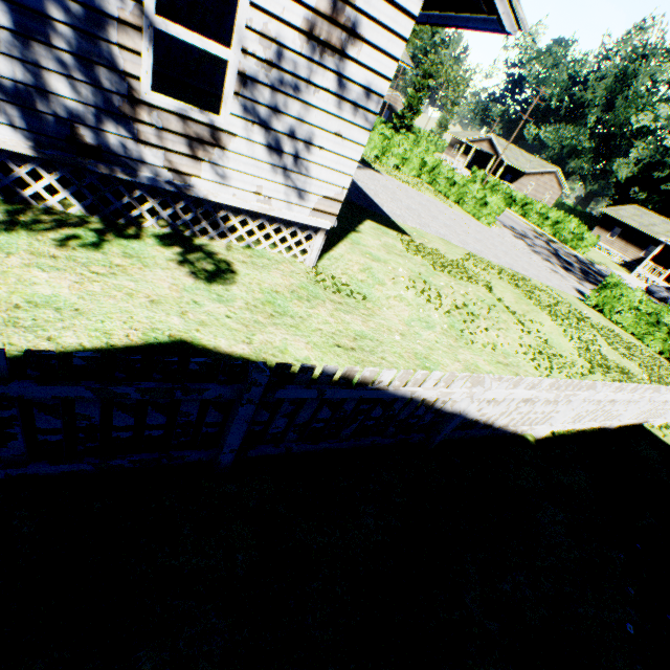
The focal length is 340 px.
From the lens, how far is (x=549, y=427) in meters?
5.17

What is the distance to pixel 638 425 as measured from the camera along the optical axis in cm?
739

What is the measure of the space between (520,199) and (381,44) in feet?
147

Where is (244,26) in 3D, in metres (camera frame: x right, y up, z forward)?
(-1.08, 3.67, 3.99)

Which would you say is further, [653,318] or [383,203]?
[653,318]

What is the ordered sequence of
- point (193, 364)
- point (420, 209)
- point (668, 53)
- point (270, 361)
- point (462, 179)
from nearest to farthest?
1. point (193, 364)
2. point (270, 361)
3. point (420, 209)
4. point (462, 179)
5. point (668, 53)

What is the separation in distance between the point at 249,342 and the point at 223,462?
1.79 meters

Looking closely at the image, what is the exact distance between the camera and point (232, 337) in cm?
422

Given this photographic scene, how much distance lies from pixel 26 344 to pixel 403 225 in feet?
34.3

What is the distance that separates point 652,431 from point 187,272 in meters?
10.1

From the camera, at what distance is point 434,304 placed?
691 cm

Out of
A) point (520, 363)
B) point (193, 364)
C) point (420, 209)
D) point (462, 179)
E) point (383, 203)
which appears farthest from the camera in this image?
point (462, 179)

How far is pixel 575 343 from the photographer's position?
31.6 feet

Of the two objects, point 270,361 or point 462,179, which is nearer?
point 270,361

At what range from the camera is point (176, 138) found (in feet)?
14.8

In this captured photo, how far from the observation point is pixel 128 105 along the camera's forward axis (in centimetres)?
414

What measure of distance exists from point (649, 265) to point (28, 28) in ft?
178

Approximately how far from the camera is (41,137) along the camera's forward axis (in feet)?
13.4

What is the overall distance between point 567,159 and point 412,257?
94.5 meters

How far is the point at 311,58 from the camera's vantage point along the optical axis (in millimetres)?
4406

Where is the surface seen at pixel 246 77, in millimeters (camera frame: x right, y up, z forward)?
(-1143, 3320, 4328)

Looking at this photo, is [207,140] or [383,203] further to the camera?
[383,203]

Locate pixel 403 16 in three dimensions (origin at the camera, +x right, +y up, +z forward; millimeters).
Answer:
(906, 4211, 4426)
